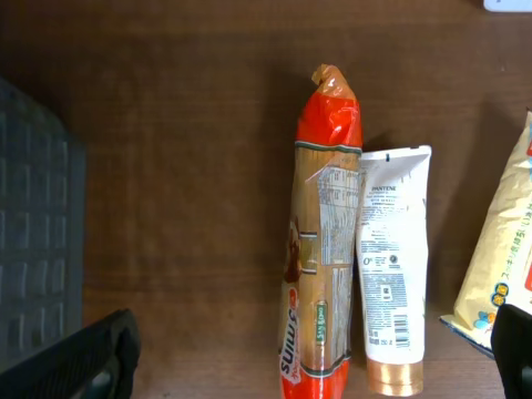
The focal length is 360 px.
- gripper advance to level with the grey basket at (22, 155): 19 centimetres.
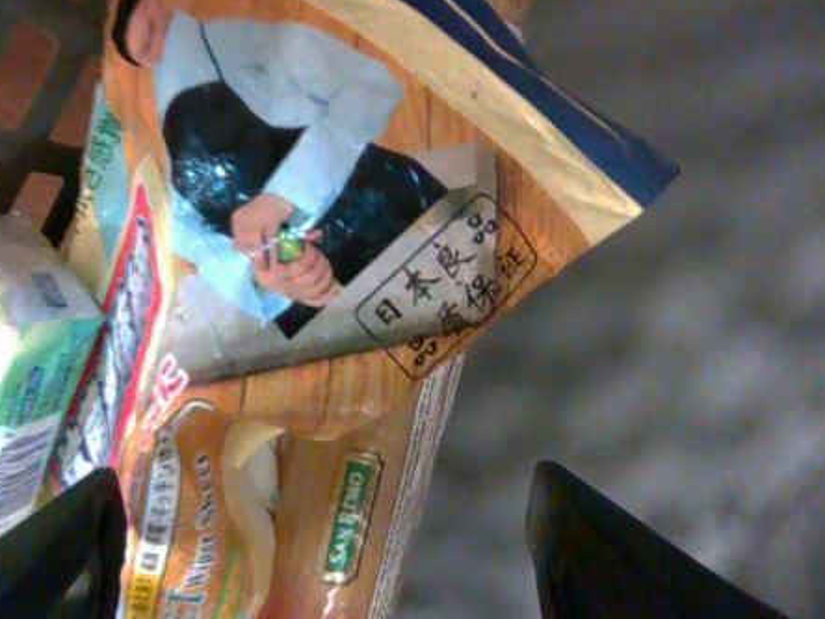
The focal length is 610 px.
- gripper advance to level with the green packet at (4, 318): 4 centimetres.
